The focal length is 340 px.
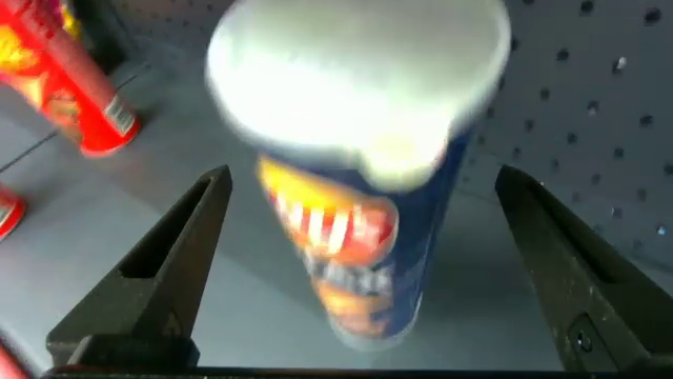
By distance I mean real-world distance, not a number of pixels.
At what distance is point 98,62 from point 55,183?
19.2cm

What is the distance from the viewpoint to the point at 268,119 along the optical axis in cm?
5.9

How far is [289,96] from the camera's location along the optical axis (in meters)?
0.061

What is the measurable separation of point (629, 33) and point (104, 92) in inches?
15.38

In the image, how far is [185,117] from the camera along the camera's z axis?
1.244 feet

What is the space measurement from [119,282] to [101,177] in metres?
0.319

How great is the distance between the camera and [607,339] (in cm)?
7.0

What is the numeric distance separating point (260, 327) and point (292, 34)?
8.44 inches

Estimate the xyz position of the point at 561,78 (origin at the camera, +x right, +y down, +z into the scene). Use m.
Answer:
(0.126, -0.063, 0.189)

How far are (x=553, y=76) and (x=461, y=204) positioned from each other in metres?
0.119

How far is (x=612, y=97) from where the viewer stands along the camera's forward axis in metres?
0.180

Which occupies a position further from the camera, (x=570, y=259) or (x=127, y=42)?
(x=127, y=42)

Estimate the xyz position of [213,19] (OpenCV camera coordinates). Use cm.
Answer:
(-11.2, -15.9, 31.5)

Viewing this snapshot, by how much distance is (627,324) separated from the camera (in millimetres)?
65

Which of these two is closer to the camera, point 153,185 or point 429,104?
point 429,104

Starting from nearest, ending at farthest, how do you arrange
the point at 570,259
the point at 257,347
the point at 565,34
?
1. the point at 570,259
2. the point at 565,34
3. the point at 257,347

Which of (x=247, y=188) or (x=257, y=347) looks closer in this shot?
(x=257, y=347)

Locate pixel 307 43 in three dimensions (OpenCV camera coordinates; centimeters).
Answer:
(-0.5, -2.9, 6.6)

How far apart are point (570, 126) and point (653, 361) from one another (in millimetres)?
181

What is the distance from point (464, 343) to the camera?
22.0 cm

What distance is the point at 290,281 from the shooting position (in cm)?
25.6

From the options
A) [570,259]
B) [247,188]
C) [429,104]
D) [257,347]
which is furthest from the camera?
[247,188]

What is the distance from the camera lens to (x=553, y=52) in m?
0.182
